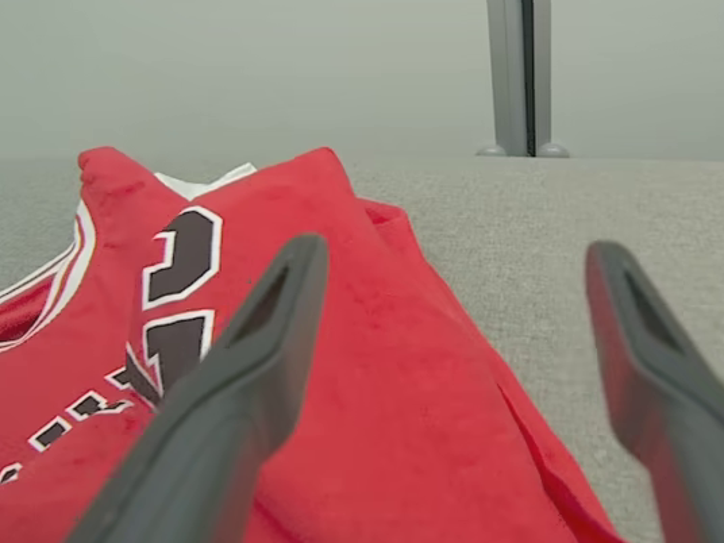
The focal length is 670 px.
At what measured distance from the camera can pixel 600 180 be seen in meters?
0.39

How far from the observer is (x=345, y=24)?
2.324 feet

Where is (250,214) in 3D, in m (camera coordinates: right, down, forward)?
(-0.040, -0.022, 0.252)

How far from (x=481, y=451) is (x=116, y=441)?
11.8 centimetres

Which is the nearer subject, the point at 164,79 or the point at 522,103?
the point at 522,103

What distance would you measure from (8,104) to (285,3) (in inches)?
18.11

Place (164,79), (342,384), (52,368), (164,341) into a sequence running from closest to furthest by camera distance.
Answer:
(342,384)
(164,341)
(52,368)
(164,79)

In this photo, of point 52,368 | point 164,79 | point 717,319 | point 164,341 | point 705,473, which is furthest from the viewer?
point 164,79

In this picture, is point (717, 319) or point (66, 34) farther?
point (66, 34)

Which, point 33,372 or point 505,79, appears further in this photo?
point 505,79

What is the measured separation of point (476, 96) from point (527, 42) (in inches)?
3.13

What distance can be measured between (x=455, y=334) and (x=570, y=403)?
0.06 m

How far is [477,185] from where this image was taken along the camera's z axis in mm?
398

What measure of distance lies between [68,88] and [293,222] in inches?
30.46

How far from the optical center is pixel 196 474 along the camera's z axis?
0.07m

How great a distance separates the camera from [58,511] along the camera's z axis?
8.10 inches

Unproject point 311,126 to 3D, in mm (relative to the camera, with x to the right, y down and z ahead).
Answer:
(-59, -175, 796)

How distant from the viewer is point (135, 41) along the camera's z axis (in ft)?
2.68

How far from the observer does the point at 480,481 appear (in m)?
0.18

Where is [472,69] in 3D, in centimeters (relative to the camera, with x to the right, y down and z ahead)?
(11.7, -21.7, 68.5)

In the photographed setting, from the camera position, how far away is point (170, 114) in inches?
33.84

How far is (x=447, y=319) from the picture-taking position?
0.726 ft

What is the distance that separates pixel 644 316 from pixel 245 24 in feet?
2.44
